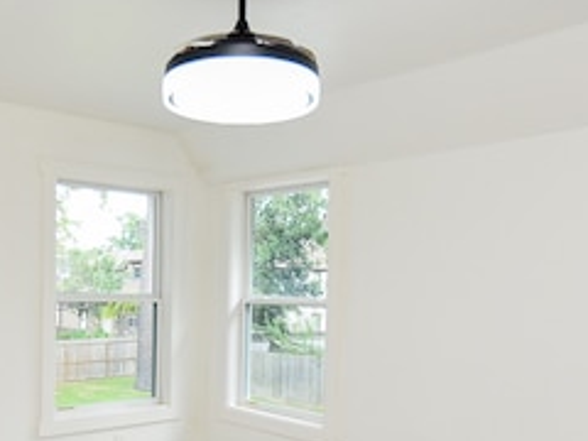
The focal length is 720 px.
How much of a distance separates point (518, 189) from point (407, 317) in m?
0.84

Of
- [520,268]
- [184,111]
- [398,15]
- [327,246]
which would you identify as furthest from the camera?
[327,246]

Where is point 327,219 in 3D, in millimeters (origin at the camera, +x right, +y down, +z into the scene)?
(175, 12, 4321)

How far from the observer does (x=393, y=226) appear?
13.0ft

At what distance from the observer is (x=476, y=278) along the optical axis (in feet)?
11.9

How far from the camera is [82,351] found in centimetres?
436

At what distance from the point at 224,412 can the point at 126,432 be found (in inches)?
26.9

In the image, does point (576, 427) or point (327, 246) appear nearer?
point (576, 427)

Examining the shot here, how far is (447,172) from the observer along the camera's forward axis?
3.76 metres

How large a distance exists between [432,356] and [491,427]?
0.45 m

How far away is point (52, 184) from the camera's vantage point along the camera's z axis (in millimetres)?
4116

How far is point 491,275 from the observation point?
3.57 meters

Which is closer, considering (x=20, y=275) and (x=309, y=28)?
(x=309, y=28)

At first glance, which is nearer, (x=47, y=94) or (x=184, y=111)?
(x=184, y=111)

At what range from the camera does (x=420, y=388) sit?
376 centimetres

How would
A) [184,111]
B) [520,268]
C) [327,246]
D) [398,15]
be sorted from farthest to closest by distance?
1. [327,246]
2. [520,268]
3. [398,15]
4. [184,111]

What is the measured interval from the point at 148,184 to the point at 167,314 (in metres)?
0.86

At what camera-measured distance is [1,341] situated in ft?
12.7

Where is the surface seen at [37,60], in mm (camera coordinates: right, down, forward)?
(-1178, -720, 3296)

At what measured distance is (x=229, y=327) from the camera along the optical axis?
477 centimetres

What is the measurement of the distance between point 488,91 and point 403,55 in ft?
1.38

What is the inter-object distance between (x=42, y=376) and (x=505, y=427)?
8.26ft

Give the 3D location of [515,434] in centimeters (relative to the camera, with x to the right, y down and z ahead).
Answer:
(102, 101, 339)
